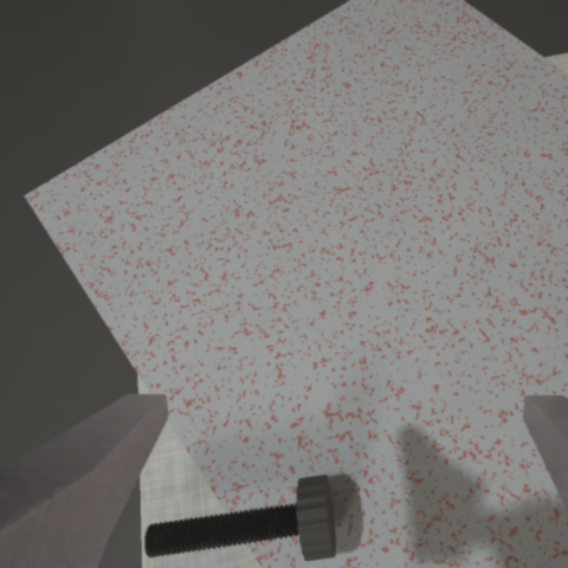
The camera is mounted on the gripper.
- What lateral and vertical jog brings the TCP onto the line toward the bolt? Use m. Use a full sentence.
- You point straight at the bolt after moving 0.034 m to the left and 0.091 m down.
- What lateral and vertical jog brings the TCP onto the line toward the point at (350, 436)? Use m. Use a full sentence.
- You point straight at the point at (350, 436) after moving 0.001 m to the right and 0.076 m down.
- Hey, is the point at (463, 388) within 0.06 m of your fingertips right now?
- no
